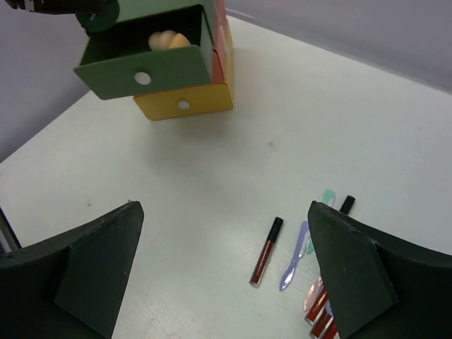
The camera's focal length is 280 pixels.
**Question:** Would the gripper be moving away from the yellow drawer at (x=187, y=106) if it shifted to the right?
[A] Yes
[B] No
**Answer:** [A]

**Question:** Compared with the yellow drawer at (x=187, y=106), is the black cap at (x=275, y=228) on the right or the left in the picture?
[A] right
[B] left
**Answer:** [A]

**Question:** In the wrist camera image, which vertical direction is the yellow drawer at (x=187, y=106) from the black cap at (x=275, y=228)? Select down or up.
[A] down
[B] up
**Answer:** [B]

